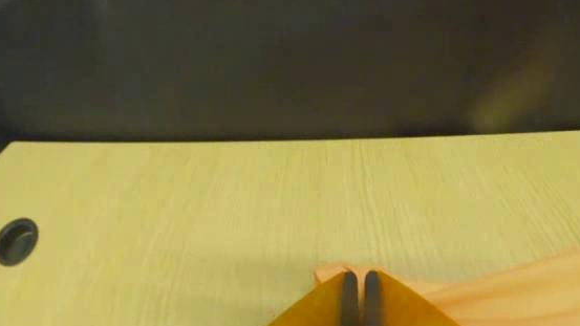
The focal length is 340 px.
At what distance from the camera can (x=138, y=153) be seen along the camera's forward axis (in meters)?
0.271

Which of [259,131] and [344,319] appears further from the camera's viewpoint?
[259,131]

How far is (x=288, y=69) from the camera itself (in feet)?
0.834

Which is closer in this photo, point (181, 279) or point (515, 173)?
point (181, 279)

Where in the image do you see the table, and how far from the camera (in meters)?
[158,208], 0.216 meters

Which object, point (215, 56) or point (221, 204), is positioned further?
point (215, 56)

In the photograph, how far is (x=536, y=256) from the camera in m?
0.148

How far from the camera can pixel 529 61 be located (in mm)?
223

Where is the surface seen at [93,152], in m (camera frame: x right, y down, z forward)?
(-0.186, -0.006, 0.278)

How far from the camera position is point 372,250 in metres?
0.174

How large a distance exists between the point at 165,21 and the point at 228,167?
14.3 cm

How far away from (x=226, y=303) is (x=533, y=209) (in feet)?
0.647

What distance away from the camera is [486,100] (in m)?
0.251

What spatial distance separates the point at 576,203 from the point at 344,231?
16.7 cm

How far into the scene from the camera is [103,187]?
23.7 centimetres

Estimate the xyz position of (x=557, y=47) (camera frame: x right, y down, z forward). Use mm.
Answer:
(234, -114, 210)

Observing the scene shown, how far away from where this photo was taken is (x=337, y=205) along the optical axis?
206mm

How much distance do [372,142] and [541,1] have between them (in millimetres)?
205
